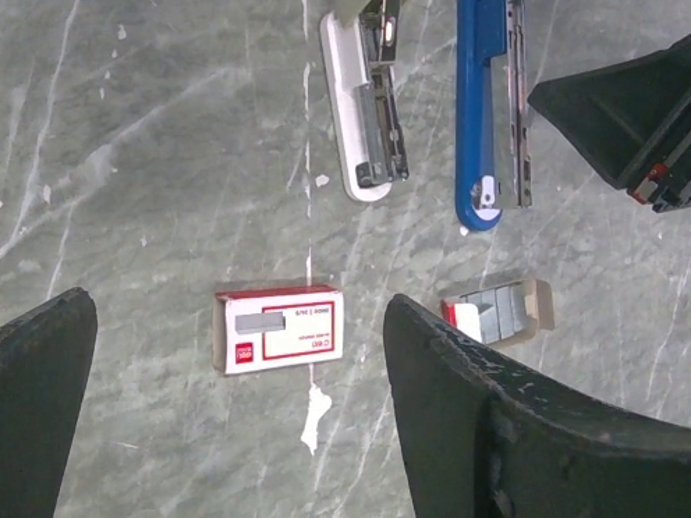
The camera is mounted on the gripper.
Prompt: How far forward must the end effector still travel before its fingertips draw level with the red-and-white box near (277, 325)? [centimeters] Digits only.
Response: 7.4

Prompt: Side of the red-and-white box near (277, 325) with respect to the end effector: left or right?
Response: right

